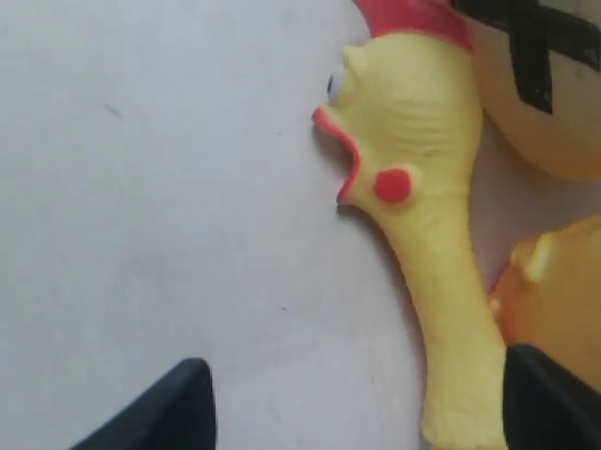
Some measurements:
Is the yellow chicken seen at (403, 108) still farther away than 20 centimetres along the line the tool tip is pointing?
No.
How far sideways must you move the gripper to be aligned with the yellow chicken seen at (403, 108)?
1.5 centimetres to the right.
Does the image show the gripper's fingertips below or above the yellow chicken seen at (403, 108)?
Below.
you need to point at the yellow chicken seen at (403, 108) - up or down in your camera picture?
Up.
